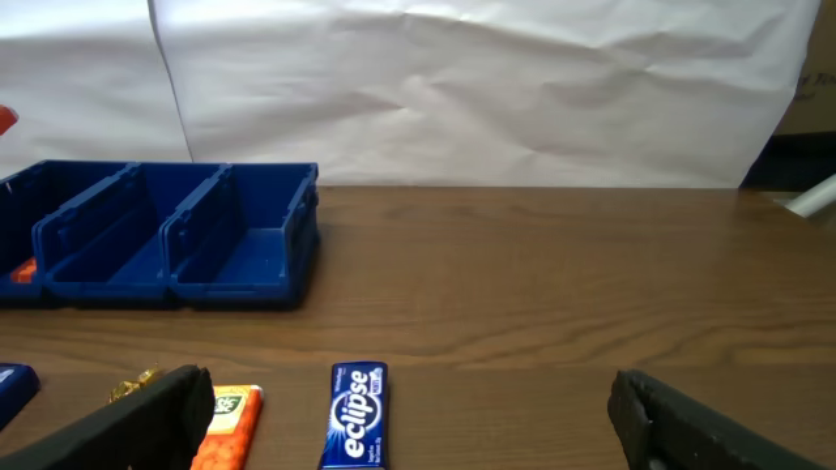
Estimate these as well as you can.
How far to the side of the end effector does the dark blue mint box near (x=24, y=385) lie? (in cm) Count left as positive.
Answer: +27.1
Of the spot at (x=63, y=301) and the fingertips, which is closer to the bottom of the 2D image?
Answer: the fingertips
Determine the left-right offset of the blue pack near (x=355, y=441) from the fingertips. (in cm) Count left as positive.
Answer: +3.7
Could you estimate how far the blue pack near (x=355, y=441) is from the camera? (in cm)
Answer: 24.8
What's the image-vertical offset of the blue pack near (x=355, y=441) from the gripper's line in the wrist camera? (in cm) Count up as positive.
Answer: -14.7
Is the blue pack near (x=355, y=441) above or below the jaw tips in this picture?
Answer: below
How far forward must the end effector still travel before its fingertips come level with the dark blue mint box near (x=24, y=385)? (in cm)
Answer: 13.1
